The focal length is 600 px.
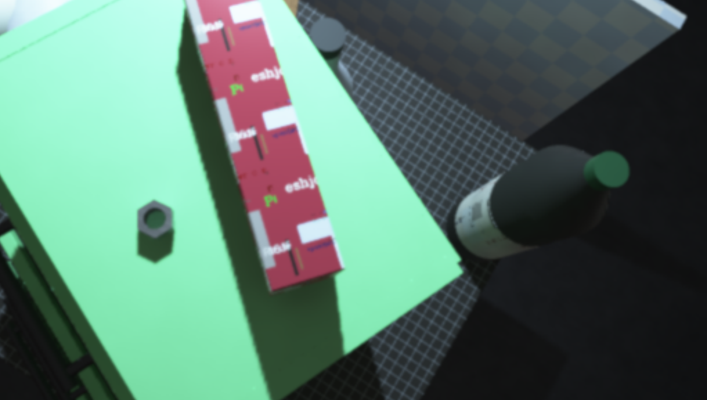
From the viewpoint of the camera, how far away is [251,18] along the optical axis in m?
0.33

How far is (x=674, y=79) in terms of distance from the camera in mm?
1707

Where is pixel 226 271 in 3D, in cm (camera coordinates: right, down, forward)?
(-7.4, 4.2, 34.1)

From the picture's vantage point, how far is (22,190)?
33.3 centimetres

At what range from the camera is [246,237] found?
34.7cm

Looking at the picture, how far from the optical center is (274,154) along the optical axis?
0.31 m

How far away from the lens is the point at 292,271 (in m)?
0.30

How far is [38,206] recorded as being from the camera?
1.092 ft

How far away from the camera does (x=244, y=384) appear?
0.33 metres

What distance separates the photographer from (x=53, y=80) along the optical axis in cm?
34.9
